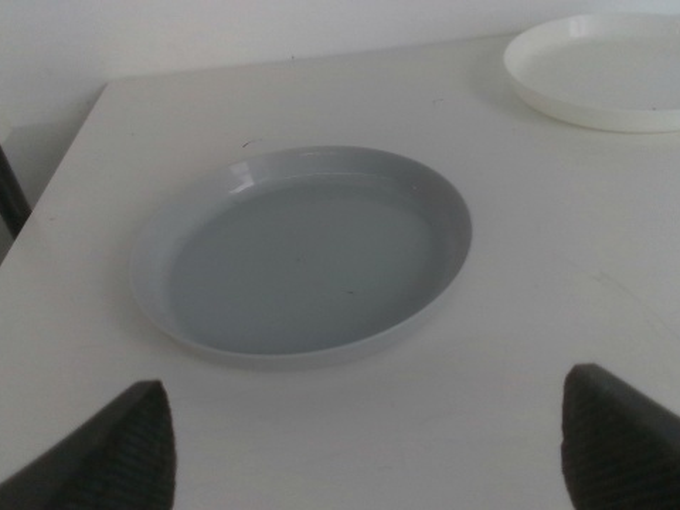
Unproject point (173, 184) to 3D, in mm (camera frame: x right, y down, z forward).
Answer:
(-119, -50, 461)

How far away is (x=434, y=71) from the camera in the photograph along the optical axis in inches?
22.18

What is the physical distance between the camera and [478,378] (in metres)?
0.296

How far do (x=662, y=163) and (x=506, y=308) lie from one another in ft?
0.568

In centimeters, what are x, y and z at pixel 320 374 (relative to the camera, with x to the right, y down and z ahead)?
(-0.9, 5.7, 30.7)

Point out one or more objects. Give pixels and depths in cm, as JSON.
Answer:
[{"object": "white bowl", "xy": [636, 71], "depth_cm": 52.0}, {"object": "grey bowl", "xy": [303, 254], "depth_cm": 37.9}]

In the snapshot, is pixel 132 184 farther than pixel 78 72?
No

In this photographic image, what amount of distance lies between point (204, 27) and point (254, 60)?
0.052 metres

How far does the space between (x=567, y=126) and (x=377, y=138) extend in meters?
0.138

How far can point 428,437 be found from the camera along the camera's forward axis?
0.274m

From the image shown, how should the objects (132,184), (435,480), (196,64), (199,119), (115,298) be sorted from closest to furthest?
(435,480)
(115,298)
(132,184)
(199,119)
(196,64)

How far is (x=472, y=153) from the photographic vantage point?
448 mm

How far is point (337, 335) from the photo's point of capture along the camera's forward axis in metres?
0.323

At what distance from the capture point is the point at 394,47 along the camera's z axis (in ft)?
2.001

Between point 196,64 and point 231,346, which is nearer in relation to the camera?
point 231,346

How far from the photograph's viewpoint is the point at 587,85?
1.670 ft

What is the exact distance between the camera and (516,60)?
545 millimetres

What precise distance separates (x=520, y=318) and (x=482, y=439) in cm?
7.7
